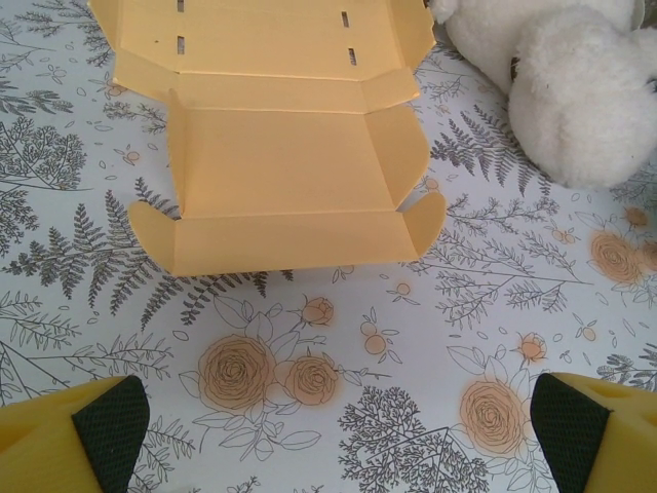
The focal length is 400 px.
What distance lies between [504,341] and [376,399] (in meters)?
0.094

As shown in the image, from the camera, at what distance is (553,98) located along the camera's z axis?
0.275 m

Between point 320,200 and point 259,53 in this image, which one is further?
point 259,53

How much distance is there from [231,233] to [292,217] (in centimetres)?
4.0

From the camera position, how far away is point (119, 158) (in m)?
0.263

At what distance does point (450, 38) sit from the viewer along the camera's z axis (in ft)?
1.245

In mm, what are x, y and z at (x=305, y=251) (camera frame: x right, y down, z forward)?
(-16, 2, 243)

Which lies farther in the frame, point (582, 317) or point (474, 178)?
point (474, 178)

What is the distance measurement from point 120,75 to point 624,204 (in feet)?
1.340

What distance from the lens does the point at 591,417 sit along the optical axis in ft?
0.240

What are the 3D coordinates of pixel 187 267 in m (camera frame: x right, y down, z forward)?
(-0.080, 0.011, 0.222)

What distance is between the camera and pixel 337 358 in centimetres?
22.7

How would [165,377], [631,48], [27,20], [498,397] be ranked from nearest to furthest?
[165,377]
[498,397]
[631,48]
[27,20]

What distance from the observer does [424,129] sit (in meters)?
0.333

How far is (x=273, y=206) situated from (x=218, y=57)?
0.501ft

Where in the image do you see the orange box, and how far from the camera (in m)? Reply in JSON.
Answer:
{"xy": [287, 154], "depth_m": 0.287}

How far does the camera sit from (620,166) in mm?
284

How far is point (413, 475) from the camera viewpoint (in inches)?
8.10

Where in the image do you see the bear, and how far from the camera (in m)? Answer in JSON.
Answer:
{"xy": [575, 92], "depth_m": 0.267}
